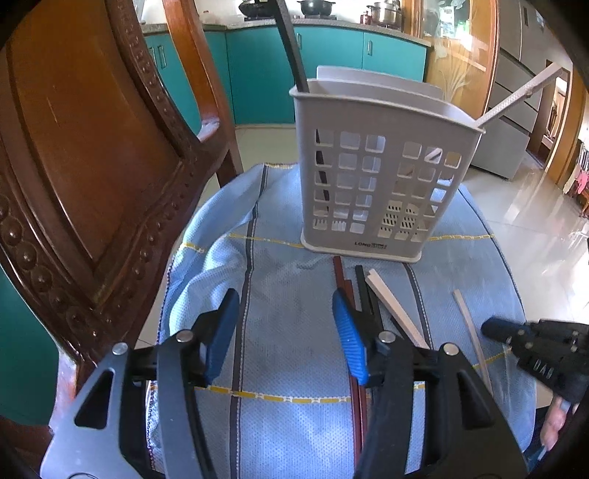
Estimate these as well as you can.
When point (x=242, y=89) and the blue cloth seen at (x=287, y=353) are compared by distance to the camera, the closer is the blue cloth seen at (x=287, y=353).
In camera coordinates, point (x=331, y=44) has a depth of 95.1 centimeters.
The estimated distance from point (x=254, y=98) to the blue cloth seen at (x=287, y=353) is 151.5 centimeters.
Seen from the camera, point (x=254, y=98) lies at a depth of 129.1 centimeters.
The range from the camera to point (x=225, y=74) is 109.7 centimeters.
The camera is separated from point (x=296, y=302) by 23.4 centimeters.
